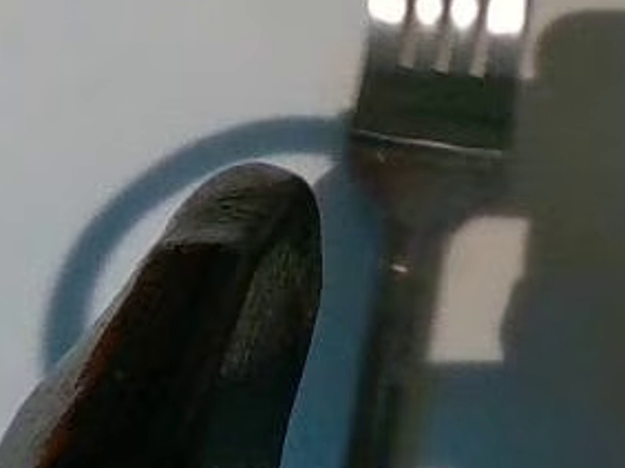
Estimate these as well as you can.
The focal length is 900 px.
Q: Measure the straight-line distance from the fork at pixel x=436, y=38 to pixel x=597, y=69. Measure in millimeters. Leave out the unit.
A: 29
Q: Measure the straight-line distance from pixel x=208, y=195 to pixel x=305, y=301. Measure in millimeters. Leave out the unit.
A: 16
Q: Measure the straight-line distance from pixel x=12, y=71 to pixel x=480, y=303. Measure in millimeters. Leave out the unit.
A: 88
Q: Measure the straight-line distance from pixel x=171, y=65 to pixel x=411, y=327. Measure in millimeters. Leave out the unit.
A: 61
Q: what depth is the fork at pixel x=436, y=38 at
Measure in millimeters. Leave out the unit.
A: 153
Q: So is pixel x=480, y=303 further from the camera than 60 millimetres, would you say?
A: Yes
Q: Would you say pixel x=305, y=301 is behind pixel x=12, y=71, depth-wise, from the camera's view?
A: No
